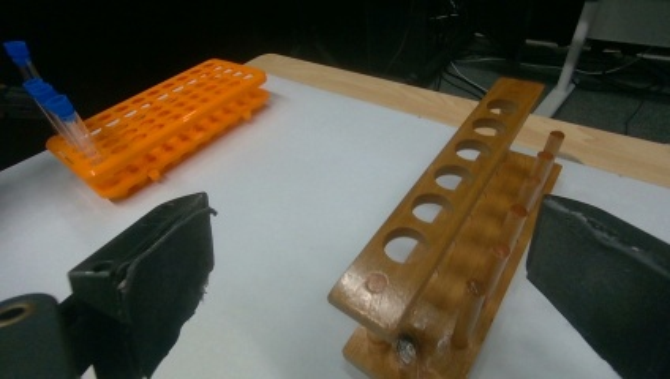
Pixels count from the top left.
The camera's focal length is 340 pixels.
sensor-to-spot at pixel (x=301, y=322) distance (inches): 10
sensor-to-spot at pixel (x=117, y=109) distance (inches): 17
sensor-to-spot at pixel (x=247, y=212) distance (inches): 13
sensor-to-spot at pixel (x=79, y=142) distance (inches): 13
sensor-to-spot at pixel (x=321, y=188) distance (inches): 13
